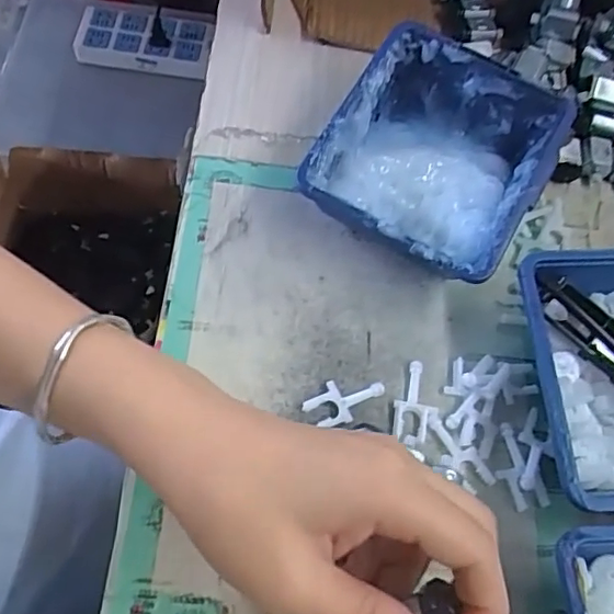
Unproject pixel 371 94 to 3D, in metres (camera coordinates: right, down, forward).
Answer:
(0.034, -0.114, 0.338)

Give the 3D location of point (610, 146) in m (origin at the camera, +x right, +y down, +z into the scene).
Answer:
(0.188, -0.099, 0.391)

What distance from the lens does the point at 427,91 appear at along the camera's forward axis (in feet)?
1.205

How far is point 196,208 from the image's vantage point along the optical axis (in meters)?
0.349

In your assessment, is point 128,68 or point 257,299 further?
point 128,68

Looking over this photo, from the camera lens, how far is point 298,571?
0.190m

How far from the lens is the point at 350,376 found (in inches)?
12.45

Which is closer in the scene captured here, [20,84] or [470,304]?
[470,304]

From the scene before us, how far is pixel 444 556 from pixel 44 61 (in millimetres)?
920

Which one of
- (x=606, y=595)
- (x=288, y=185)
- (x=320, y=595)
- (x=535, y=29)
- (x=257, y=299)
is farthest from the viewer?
(x=535, y=29)

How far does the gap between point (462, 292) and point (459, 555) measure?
179 millimetres

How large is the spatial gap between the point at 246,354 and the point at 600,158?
251 millimetres

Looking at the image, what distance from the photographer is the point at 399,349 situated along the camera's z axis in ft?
1.063

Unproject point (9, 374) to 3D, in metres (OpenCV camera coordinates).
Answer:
(-0.108, 0.024, 0.229)

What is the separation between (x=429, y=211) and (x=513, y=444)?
12.8cm

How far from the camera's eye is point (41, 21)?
88.8cm

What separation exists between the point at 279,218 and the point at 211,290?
0.198 ft

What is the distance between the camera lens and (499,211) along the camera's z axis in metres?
0.323

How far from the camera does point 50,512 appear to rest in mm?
356

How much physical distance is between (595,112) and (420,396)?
0.225 meters

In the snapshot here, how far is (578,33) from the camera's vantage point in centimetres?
40.7

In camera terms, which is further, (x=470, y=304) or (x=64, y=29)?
(x=64, y=29)

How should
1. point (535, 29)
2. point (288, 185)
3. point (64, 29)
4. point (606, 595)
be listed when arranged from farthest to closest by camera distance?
point (64, 29)
point (535, 29)
point (288, 185)
point (606, 595)
